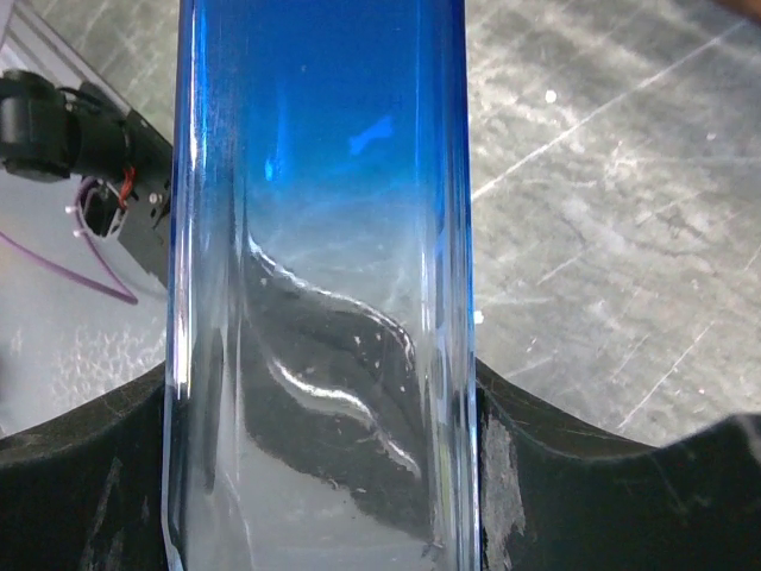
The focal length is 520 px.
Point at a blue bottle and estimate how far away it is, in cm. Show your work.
Location: (321, 475)
Endpoints: (170, 285), (470, 285)
Apparent span = 470 − 170 = 300 px
Physical span ≈ 5.7 cm
Depth = focal length × physical span ÷ apparent span = 520 × 5.7 ÷ 300 = 9.9 cm
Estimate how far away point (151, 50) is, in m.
0.541
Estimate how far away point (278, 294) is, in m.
0.097
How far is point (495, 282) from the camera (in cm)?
37.0
